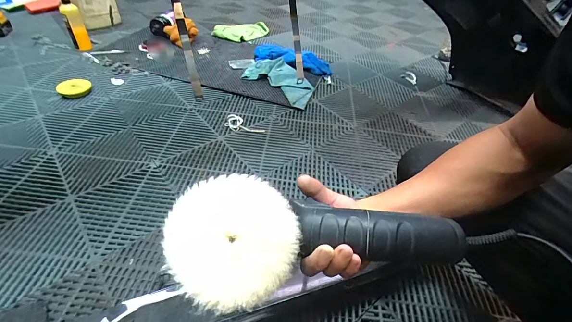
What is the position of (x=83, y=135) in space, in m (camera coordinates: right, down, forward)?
(-0.585, -0.073, 0.842)

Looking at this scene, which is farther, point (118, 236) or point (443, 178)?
point (118, 236)

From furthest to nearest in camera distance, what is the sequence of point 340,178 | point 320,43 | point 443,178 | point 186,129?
point 320,43
point 186,129
point 340,178
point 443,178

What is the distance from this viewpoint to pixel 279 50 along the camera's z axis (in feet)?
4.152

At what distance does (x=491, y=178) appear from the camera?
14.01 inches

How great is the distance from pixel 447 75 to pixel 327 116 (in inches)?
26.25

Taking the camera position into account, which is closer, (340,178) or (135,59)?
(340,178)

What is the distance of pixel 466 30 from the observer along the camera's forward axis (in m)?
1.140

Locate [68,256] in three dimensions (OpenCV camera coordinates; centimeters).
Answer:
(-43.5, 19.1, 58.4)

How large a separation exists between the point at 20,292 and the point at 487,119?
1392 millimetres

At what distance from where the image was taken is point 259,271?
0.760 ft

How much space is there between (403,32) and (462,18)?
23.76 inches

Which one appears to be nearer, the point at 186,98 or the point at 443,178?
the point at 443,178

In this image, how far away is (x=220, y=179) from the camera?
246 mm

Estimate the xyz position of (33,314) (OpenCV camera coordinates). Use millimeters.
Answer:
(-435, 264, 503)

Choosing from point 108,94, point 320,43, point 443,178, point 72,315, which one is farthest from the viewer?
point 320,43

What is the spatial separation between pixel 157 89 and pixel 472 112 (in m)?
1.166

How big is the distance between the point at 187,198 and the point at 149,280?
0.426 m

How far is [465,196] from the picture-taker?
1.192 ft

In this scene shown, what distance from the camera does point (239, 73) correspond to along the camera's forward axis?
116.8 centimetres

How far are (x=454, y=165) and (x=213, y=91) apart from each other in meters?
0.881

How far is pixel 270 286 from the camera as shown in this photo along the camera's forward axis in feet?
0.759

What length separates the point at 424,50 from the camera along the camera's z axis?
149.4 cm
